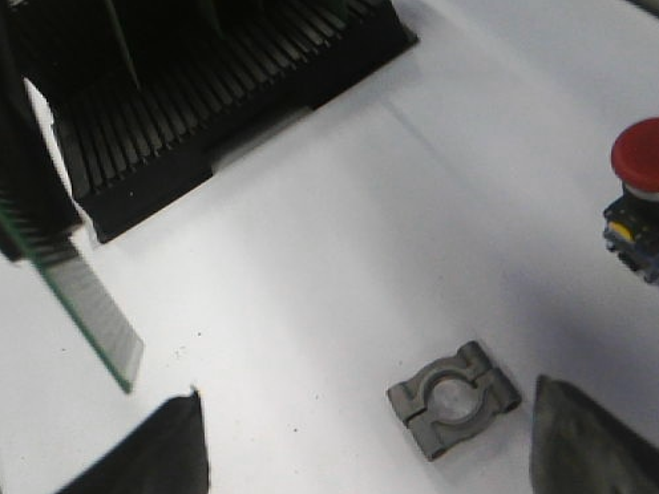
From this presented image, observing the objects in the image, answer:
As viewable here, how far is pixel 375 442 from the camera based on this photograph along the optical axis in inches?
12.55

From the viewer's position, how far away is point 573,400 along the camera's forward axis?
0.331 ft

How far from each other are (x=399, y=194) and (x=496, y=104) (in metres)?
0.09

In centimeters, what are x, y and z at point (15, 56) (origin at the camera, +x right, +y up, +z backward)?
(-7.0, 4.3, -15.2)

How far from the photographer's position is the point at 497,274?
1.138 ft

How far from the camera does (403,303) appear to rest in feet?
1.17

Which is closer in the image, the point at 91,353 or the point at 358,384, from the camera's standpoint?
the point at 358,384

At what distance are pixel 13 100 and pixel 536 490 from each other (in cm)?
13.5

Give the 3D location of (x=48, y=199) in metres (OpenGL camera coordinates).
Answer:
(-0.065, 0.011, -0.156)

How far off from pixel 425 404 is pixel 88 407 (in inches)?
8.00

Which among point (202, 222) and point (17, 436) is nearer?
point (17, 436)

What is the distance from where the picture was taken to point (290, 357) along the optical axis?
0.36 meters

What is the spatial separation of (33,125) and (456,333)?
23.7cm

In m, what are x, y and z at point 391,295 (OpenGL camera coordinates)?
(0.034, -0.027, -0.362)

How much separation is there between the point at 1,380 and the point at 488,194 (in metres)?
0.32

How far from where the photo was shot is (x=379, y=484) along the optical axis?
30.7cm

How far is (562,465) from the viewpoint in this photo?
9.8 centimetres

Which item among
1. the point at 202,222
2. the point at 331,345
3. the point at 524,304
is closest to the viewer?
the point at 524,304

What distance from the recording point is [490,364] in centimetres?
31.1

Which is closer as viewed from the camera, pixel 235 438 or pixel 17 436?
pixel 235 438

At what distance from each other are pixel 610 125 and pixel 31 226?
0.33m

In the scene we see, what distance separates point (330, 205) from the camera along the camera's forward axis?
41.4cm

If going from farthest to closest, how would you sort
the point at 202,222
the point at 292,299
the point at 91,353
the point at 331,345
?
the point at 202,222 > the point at 91,353 > the point at 292,299 > the point at 331,345
